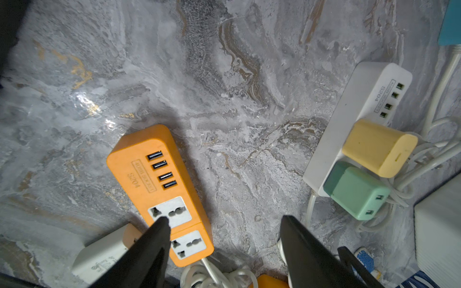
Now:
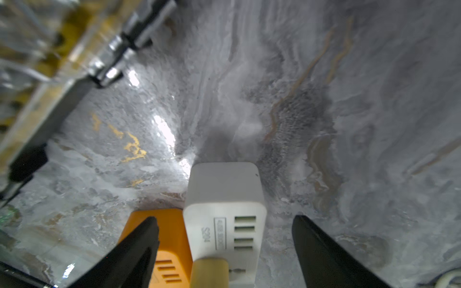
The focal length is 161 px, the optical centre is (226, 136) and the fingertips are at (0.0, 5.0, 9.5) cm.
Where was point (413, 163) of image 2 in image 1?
[301, 31]
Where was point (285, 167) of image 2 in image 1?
[210, 60]
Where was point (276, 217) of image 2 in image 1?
[226, 118]
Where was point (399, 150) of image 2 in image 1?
[285, 21]
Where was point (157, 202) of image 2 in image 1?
[119, 129]
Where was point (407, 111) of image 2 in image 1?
out of view
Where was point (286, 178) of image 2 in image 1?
[216, 72]
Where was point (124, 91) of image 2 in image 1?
[56, 14]
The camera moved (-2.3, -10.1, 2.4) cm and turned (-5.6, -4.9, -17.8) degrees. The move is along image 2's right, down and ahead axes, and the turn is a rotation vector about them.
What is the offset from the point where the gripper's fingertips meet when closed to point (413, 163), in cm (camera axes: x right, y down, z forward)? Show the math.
In image 1: (301, 31)
Lens distortion: small
Corrected for the turn = (301, 31) rotated by (5.6, 4.9, 17.8) degrees = (360, 35)
Shift in y = 35 - 163 = -128 px
Pixels from centre = 35 - 136 = -101 px
Depth = (focal length * move down - pixels from centre * move ahead) / shift = (161 * (-10.1) - (-101) * 2.4) / (-128) = (-1626.1 - (-242.4)) / (-128) = -1383.7 / (-128) = 10.8 cm
Right of the camera = (x - centre x) * depth / focal length = (413 - 226) * 10.8 / 161 = 12.5 cm
Down from the camera = (y - centre y) * depth / focal length = (163 - 136) * 10.8 / 161 = 1.8 cm
Offset = (right, down, depth) - fingertips = (12.5, 1.8, 10.8) - (0.0, 5.0, 9.5) = (12.5, -3.2, 1.3) cm
If I closed now, would that point be between the fingertips? no
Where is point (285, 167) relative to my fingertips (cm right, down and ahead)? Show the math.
In image 1: (210, 60)
Lens distortion: small
Corrected for the turn = (210, 60) rotated by (5.6, 4.9, 17.8) degrees = (251, 41)
Shift in y = 41 - 167 = -126 px
Pixels from centre = 41 - 136 = -95 px
Depth = (focal length * move down - pixels from centre * move ahead) / shift = (161 * (-10.1) - (-95) * 2.4) / (-126) = (-1626.1 - (-228)) / (-126) = -1398.1 / (-126) = 11.1 cm
Right of the camera = (x - centre x) * depth / focal length = (285 - 226) * 11.1 / 161 = 4.1 cm
Down from the camera = (y - centre y) * depth / focal length = (167 - 136) * 11.1 / 161 = 2.1 cm
Offset = (right, down, depth) - fingertips = (4.1, 2.1, 11.1) - (0.0, 5.0, 9.5) = (4.1, -2.9, 1.6) cm
If I closed now, would that point be between the fingertips? no
